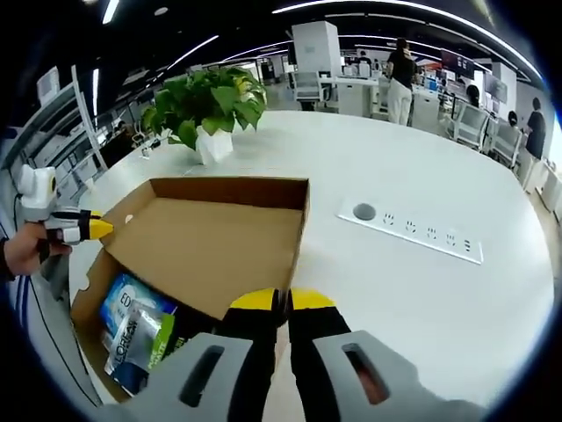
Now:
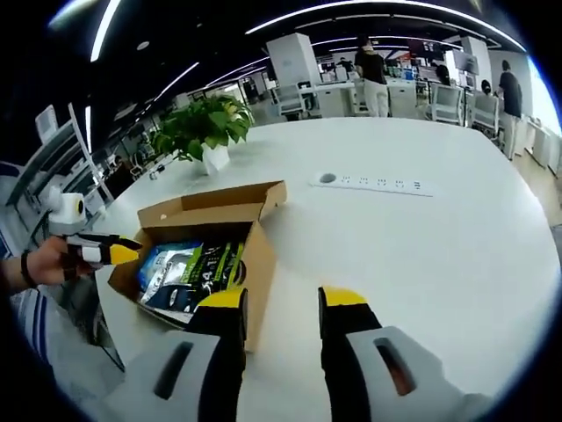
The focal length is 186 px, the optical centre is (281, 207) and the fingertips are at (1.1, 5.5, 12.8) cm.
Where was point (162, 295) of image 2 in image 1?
[127, 372]
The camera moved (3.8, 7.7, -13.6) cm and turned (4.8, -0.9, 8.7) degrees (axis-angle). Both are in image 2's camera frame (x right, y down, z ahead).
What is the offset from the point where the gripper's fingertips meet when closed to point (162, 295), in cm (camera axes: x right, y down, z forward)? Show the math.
In image 1: (127, 372)
Lens distortion: too large to triangulate
Depth ≈ 19.9 cm
Right of the camera ≈ -16.8 cm
Down from the camera ≈ 12.4 cm
From the fingertips = (right, down, depth) - fingertips = (-16.8, 12.4, 19.9) - (1.1, 5.5, 12.8) = (-17.9, 6.9, 7.1) cm
If I closed now, would that point be between the fingertips? no
